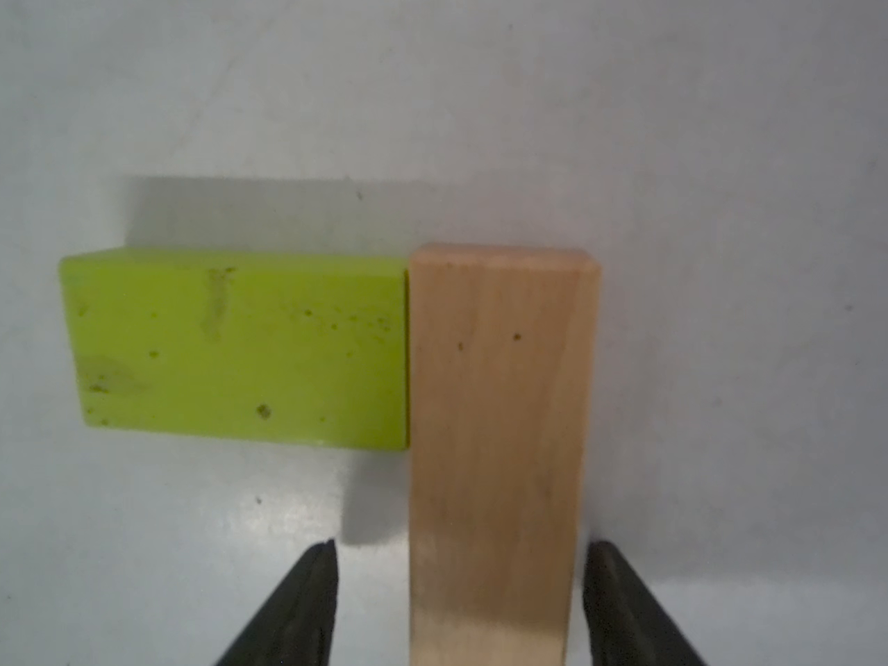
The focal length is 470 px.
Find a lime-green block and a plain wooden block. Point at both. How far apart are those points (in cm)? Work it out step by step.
Lime-green block: pixel (237, 348), depth ≈ 7.8 cm
Plain wooden block: pixel (498, 464), depth ≈ 7.7 cm
Offset in the image plane ≈ 4.7 cm
Depth offset = 7.8 - 7.7 = 0.1 cm
Total distance = √(offset in the image plane² + depth offset²) = √(4.7² + 0.1²) = 4.7 cm
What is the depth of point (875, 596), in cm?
9.1
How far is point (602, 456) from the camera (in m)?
0.090
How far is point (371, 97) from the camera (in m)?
0.079
